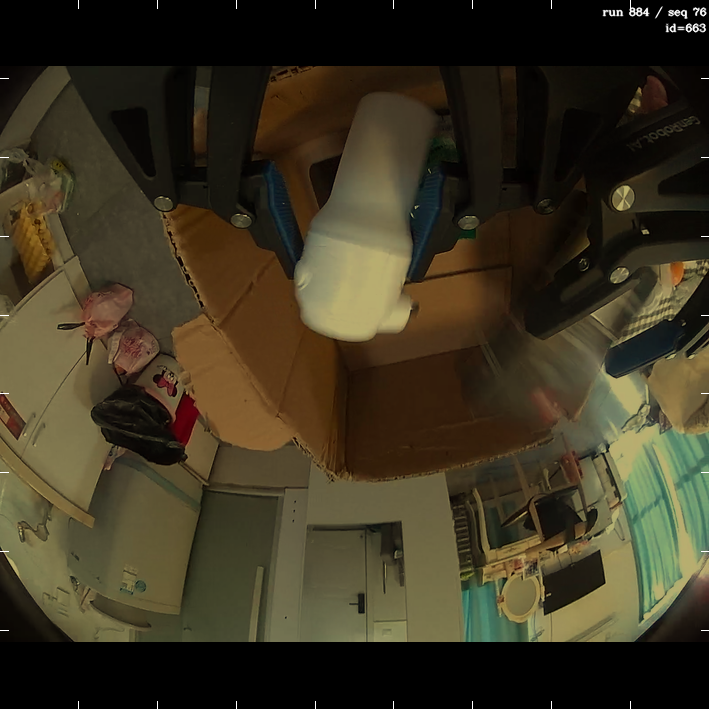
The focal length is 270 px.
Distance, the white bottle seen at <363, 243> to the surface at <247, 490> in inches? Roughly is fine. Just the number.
56
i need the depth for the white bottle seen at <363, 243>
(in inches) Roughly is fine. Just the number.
3
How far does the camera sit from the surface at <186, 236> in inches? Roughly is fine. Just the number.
4
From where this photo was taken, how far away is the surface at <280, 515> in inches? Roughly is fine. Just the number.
41
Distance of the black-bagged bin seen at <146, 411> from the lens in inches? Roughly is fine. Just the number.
28
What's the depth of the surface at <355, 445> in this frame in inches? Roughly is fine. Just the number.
10
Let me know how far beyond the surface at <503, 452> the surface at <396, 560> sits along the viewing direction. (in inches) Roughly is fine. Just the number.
23
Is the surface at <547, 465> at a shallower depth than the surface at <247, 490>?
No.
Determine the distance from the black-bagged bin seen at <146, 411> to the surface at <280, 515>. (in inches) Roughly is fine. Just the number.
29
